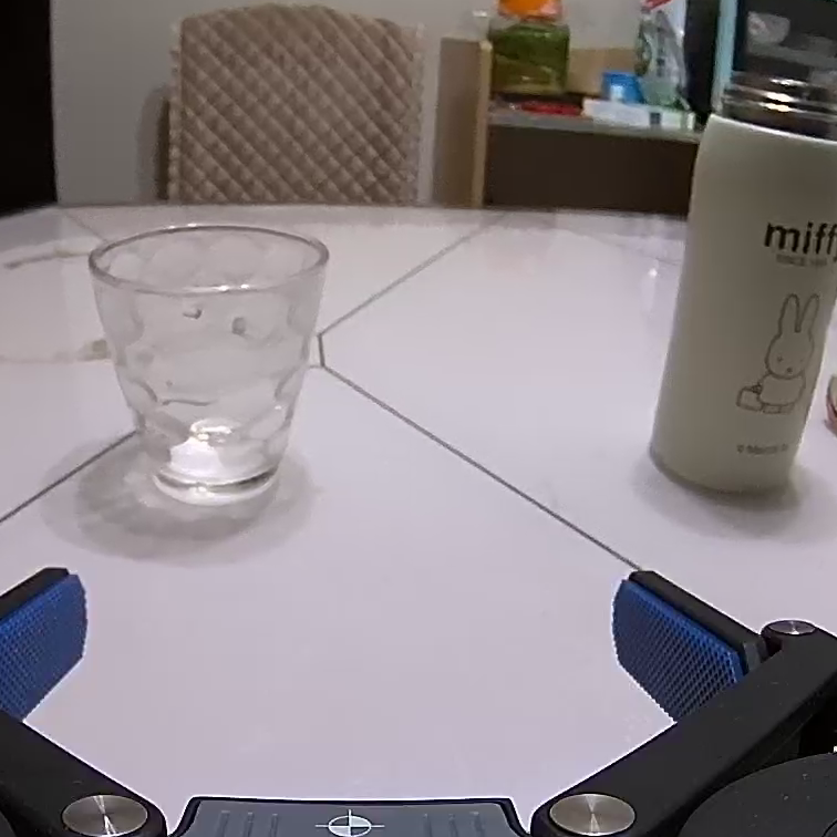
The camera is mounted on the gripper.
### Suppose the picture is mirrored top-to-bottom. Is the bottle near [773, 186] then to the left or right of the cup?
right

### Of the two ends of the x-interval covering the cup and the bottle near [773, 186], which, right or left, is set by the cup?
left

